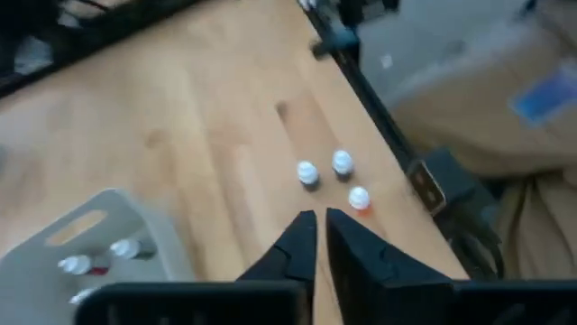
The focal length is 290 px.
1. sideways offset the small white-capped bottle at <78, 264> vs gripper
Left 217 millimetres
2. Please report the up or down distance, in the wrist camera image, between the gripper's pointing line and the small white-capped bottle at <78, 264>.
Down 131 millimetres
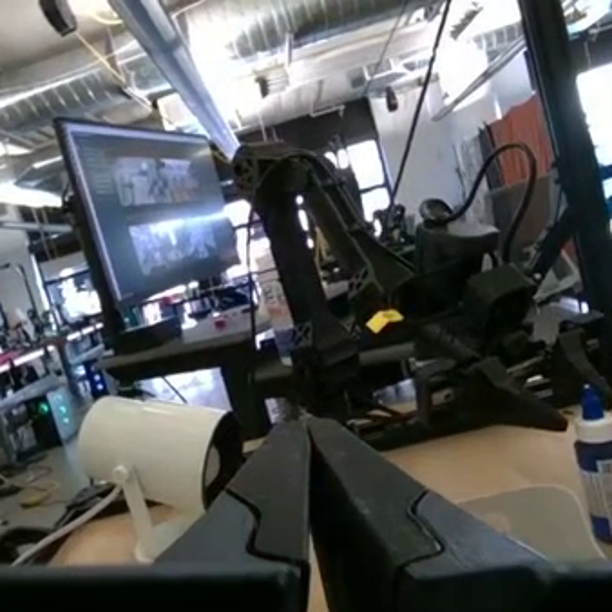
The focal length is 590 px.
3. sideways offset the bottle at <600, 446> vs gripper
Right 254 millimetres
4. Please report the up or down distance, in the wrist camera image, between the gripper's pointing line and the bottle at <600, 446>.
Down 173 millimetres
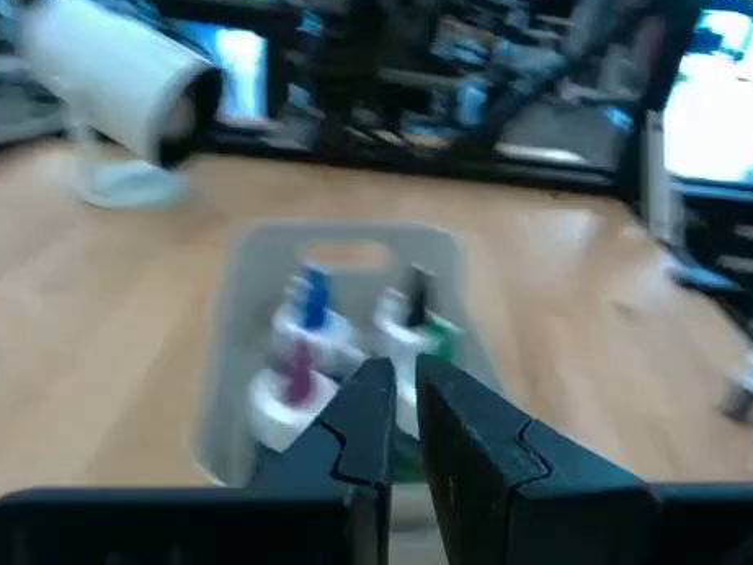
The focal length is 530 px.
5. sideways offset the grey tray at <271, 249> vs gripper
Left 60 millimetres
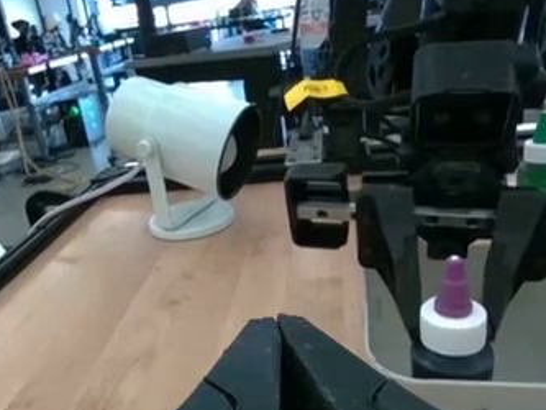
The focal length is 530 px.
6. sideways offset the green-tipped bottle at <540, 173> vs gripper
Right 261 millimetres
